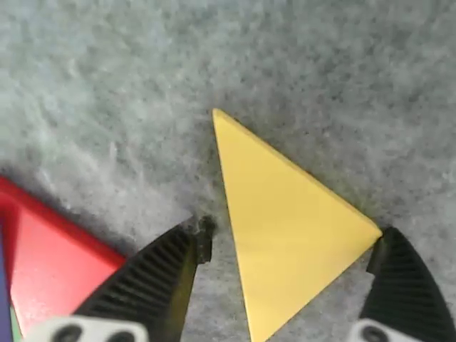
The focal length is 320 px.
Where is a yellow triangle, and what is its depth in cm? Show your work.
Location: (298, 234)
Opposite edges: (232, 226), (351, 206)
Size in the image = sqrt((351 - 232)^2 + (226 - 206)^2) = 121 px
Actual size: about 3.9 cm
Depth = focal length * actual size / size in the image = 320 * 3.9 / 121 = 10.3 cm
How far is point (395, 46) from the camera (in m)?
0.087
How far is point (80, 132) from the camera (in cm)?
10.1
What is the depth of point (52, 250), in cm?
11.2
